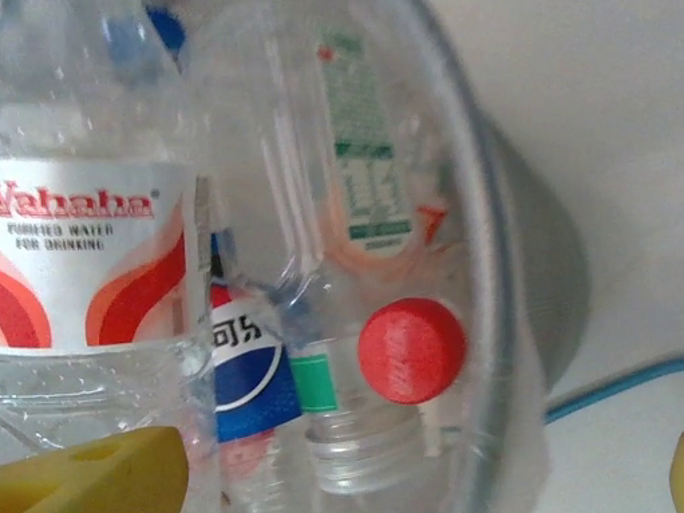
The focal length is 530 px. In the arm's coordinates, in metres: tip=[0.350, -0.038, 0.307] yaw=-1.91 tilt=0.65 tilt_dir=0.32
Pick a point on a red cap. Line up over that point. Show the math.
Red cap: at (411, 351)
Going straight down, the gripper lands at: (463, 431)
Offset right in the image ≈ -0.026 m
Offset up in the image ≈ 0.011 m
Image right, in the arm's axes = (cos(yaw), sin(yaw)) = (cos(-1.91), sin(-1.91)) = (-0.333, -0.943)
Image up, in the arm's axes = (-sin(yaw), cos(yaw)) = (0.943, -0.333)
Move = offset right · image right + offset up · image up = -0.026 · (-0.333, -0.943) + 0.011 · (0.943, -0.333) = (0.019, 0.021) m
New position = tip + move = (0.350, -0.038) + (0.019, 0.021) = (0.369, -0.017) m
Distance to move = √(0.019² + 0.021²) = 0.028 m
Lined up to begin with (within 0.02 m)? 0.028 ≥ 0.02, so no
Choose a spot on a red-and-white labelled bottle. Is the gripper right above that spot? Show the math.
Red-and-white labelled bottle: at (91, 267)
Going straight down, the gripper lands at: (463, 431)
Offset right in the image ≈ -0.090 m
Offset up in the image ≈ 0.034 m
Image right, in the arm's axes = (cos(yaw), sin(yaw)) = (cos(-1.91), sin(-1.91)) = (-0.333, -0.943)
Image up, in the arm's axes = (-sin(yaw), cos(yaw)) = (0.943, -0.333)
Move = offset right · image right + offset up · image up = -0.090 · (-0.333, -0.943) + 0.034 · (0.943, -0.333) = (0.062, 0.074) m
New position = tip + move = (0.350, -0.038) + (0.062, 0.074) = (0.412, 0.036) m
Distance to move = √(0.062² + 0.074²) = 0.097 m
Lined up (within 0.02 m)? 0.097 ≥ 0.02, so no
